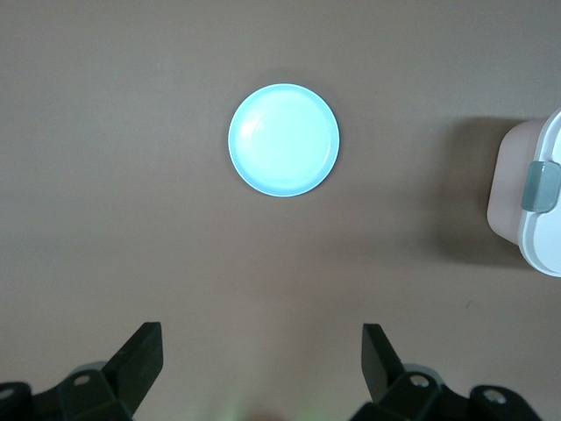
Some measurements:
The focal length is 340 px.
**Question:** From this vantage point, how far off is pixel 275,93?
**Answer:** ~0.560 metres

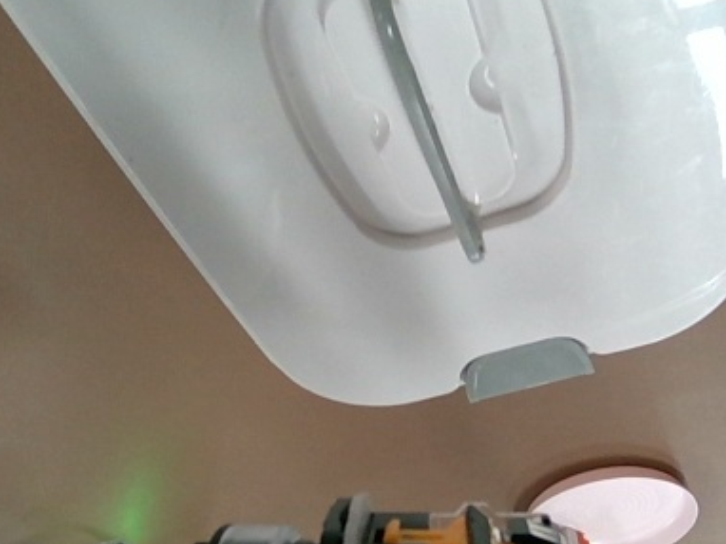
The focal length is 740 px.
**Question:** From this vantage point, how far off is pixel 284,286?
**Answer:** ~0.324 metres

